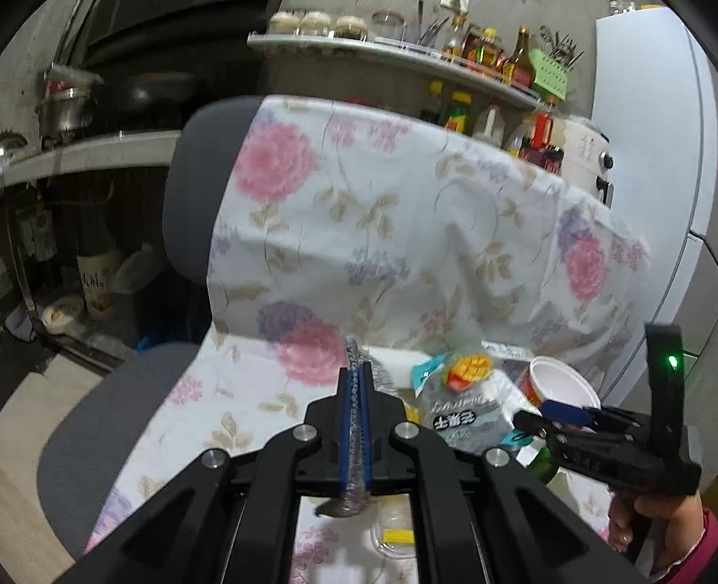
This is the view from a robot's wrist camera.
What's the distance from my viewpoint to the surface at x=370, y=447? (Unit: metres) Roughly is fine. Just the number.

0.07

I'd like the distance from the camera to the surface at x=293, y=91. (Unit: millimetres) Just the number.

671

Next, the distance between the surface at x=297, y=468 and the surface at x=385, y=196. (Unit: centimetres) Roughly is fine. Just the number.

31

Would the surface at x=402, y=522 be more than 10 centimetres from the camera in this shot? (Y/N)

Y

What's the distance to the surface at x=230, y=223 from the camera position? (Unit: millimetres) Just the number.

315

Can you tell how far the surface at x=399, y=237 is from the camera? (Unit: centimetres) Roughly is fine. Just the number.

33

